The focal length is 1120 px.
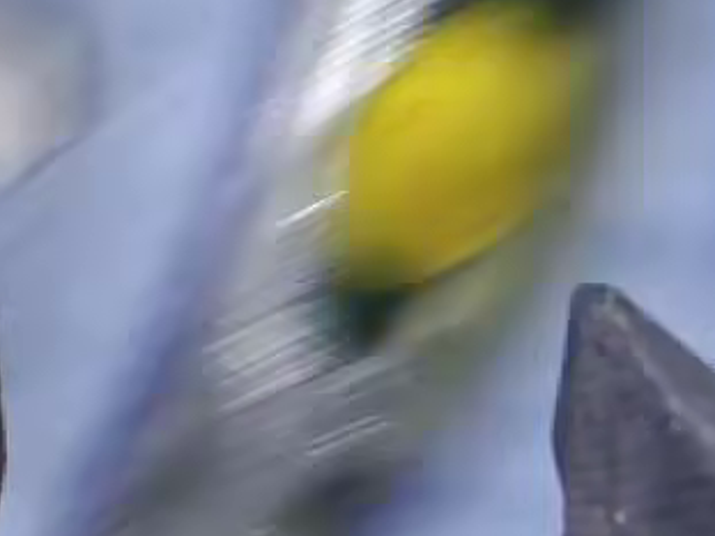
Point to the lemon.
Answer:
(460, 139)

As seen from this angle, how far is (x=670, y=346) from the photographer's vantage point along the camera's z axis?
0.359 ft

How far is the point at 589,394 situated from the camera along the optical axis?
0.371ft

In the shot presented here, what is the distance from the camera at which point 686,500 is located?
3.69 inches

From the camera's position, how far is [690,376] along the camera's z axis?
103mm

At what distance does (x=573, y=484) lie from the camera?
0.12 metres
